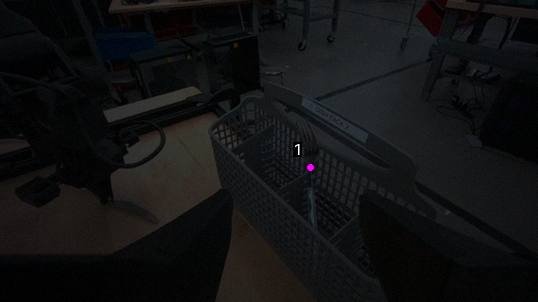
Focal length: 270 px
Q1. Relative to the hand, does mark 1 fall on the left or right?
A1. Right, I think.

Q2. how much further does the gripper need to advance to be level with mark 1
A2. 22.4 cm along the approach axis.

